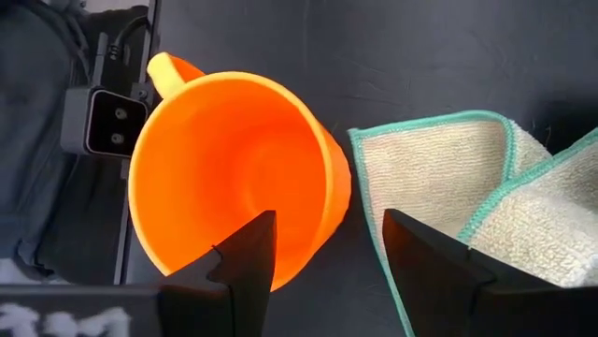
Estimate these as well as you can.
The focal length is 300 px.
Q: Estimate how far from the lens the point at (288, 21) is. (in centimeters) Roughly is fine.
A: 21 cm.
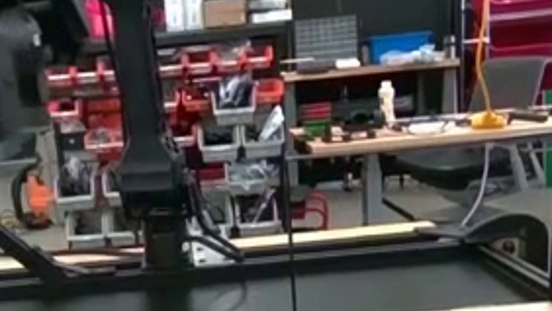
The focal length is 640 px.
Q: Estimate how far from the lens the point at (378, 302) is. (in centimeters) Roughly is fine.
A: 68 cm.
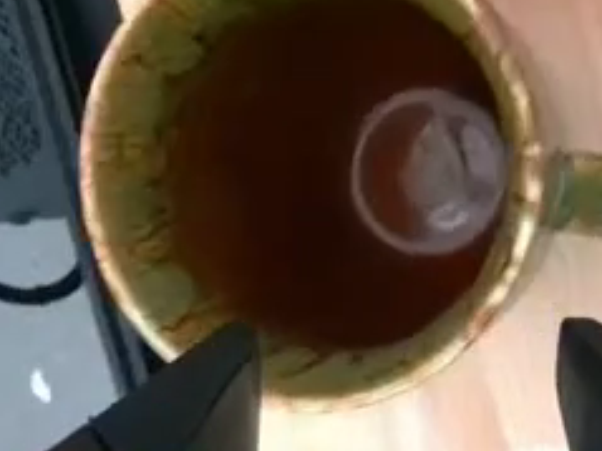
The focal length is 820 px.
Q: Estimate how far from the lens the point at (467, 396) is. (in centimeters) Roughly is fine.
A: 27 cm.
